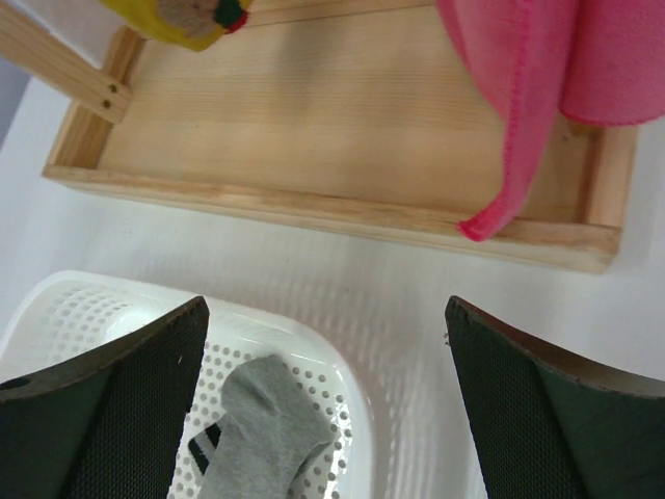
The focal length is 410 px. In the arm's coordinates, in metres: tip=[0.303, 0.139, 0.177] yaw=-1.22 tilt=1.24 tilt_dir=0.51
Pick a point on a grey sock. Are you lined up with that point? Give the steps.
Grey sock: pixel (273, 434)
Spot straight below the gripper: (423, 348)
Error right in the image ≈ -0.110 m
Error up in the image ≈ -0.059 m
Image right, in the arm's axes = (cos(yaw), sin(yaw)) = (cos(-1.22), sin(-1.22)) = (0.344, -0.939)
Image up, in the arm's axes = (-sin(yaw), cos(yaw)) = (0.939, 0.344)
Move = error right * image right + error up * image up = -0.110 * (0.344, -0.939) + (-0.059) * (0.939, 0.344) = (-0.093, 0.083) m
Target = tip + move = (0.303, 0.139) + (-0.093, 0.083) = (0.210, 0.222) m
Length of the move = sqrt((-0.093)^2 + 0.083^2) = 0.125 m
Lined up (within 0.02 m)? 0.125 >= 0.02, so no
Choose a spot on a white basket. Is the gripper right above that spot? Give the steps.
White basket: pixel (75, 312)
Spot straight below the gripper: (423, 348)
Error right in the image ≈ -0.319 m
Error up in the image ≈ 0.042 m
Image right, in the arm's axes = (cos(yaw), sin(yaw)) = (cos(-1.22), sin(-1.22)) = (0.344, -0.939)
Image up, in the arm's axes = (-sin(yaw), cos(yaw)) = (0.939, 0.344)
Move = error right * image right + error up * image up = -0.319 * (0.344, -0.939) + 0.042 * (0.939, 0.344) = (-0.070, 0.314) m
Target = tip + move = (0.303, 0.139) + (-0.070, 0.314) = (0.233, 0.453) m
Length of the move = sqrt((-0.070)^2 + 0.314^2) = 0.322 m
Lined up (within 0.02 m)? 0.322 >= 0.02, so no
